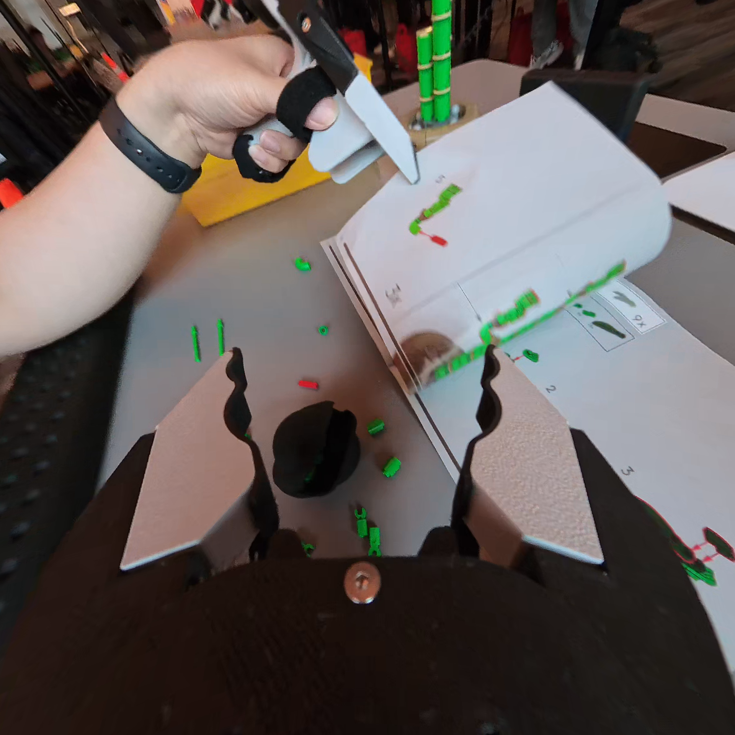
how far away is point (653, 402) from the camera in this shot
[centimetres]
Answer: 17.6 cm or so.
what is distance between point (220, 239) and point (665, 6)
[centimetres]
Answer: 452.6 cm
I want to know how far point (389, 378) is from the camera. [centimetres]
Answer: I'd say 22.5 cm.
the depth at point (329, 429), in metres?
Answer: Its depth is about 0.176 m.
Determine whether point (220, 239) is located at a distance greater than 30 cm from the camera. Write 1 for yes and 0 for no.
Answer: 1
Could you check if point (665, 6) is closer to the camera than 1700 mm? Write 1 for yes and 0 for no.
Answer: 0
